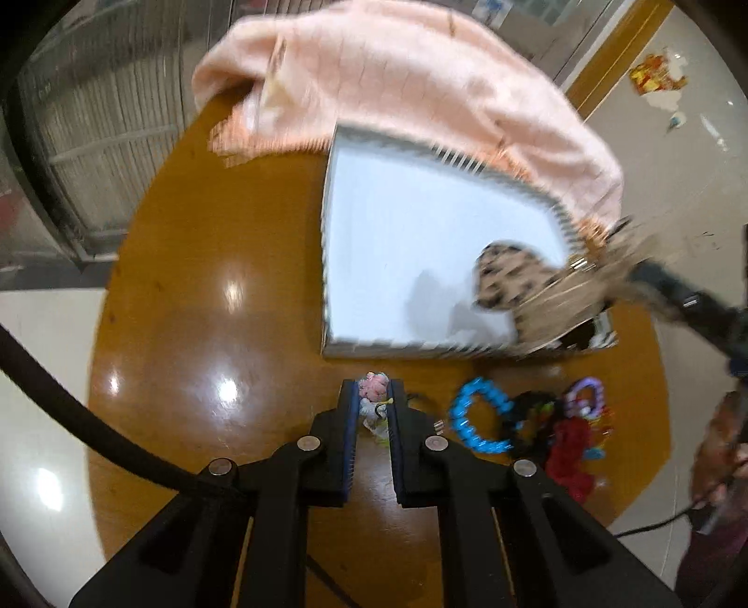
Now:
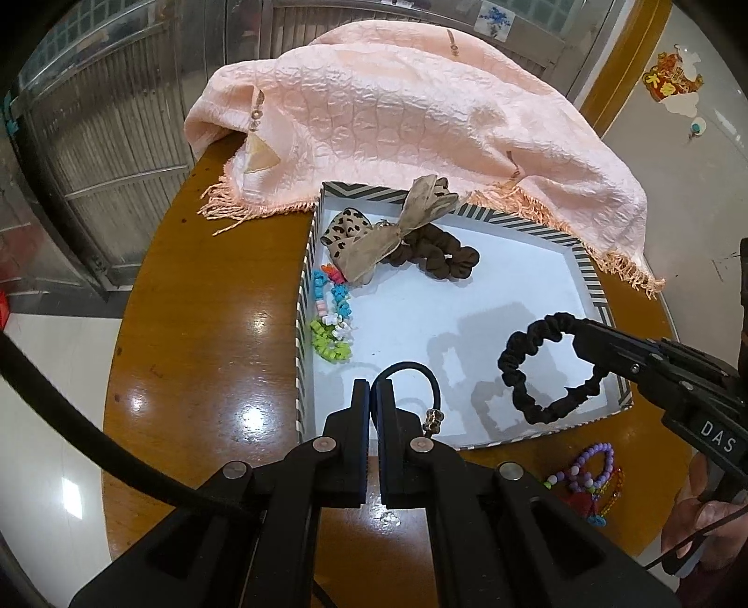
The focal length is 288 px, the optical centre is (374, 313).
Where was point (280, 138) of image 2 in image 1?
[295, 84]
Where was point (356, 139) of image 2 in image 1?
[362, 95]
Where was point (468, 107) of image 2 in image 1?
[465, 78]
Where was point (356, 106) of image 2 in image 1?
[365, 66]
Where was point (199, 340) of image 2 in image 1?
[210, 256]
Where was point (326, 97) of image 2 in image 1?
[339, 56]
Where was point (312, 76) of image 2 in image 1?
[329, 35]
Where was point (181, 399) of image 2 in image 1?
[189, 314]
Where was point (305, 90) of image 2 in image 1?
[321, 47]
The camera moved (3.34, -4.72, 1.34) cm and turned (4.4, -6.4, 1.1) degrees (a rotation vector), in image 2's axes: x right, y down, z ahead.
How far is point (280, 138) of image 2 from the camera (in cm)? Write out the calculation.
In image 1: (295, 84)
Lens distortion: too large to triangulate
Depth ≈ 23.8 cm
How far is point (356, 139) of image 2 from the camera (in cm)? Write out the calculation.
In image 1: (362, 95)
Lens distortion: too large to triangulate
Depth ≈ 29.7 cm
